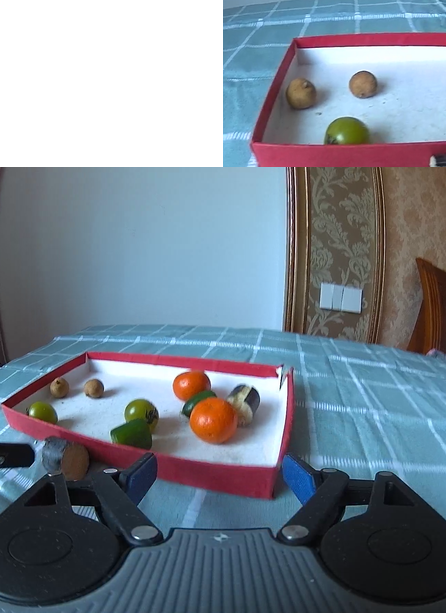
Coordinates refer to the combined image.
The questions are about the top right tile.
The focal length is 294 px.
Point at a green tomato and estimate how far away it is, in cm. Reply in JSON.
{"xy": [346, 131], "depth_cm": 19.4}
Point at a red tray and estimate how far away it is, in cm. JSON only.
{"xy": [423, 158], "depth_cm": 19.0}
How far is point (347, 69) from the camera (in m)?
0.329
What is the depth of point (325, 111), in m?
0.266
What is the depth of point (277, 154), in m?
0.183
